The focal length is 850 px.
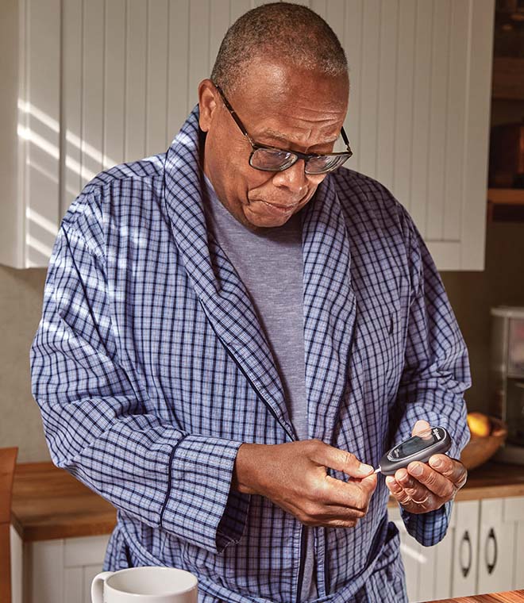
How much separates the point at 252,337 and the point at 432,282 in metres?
0.40

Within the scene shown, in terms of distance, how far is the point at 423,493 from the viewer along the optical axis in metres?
1.10

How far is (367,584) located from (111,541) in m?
0.40

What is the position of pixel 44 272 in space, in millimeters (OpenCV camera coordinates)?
(-555, -74, 2162)

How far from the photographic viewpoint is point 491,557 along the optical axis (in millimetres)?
2061

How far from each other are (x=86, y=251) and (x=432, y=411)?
564 millimetres

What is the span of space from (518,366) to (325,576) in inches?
49.7

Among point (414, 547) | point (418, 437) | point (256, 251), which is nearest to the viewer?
point (418, 437)

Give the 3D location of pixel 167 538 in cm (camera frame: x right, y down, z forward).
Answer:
(-13, 33, 117)

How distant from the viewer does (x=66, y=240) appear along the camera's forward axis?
119cm

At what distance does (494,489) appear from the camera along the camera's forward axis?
203 centimetres

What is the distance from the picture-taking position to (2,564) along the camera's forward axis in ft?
5.00

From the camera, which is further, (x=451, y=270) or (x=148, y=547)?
(x=451, y=270)

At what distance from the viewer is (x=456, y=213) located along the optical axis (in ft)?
6.91

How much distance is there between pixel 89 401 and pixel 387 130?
3.88ft

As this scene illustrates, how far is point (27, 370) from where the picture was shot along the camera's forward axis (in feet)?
7.05

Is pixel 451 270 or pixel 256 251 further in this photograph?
pixel 451 270

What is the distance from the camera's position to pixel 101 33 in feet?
5.78

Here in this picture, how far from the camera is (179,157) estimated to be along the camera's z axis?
1244 millimetres

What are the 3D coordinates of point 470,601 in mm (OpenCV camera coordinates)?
(249, 358, 1010)

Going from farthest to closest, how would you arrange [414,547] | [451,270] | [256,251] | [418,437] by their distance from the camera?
1. [451,270]
2. [414,547]
3. [256,251]
4. [418,437]

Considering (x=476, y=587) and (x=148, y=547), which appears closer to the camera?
(x=148, y=547)

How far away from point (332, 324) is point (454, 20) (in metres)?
1.15
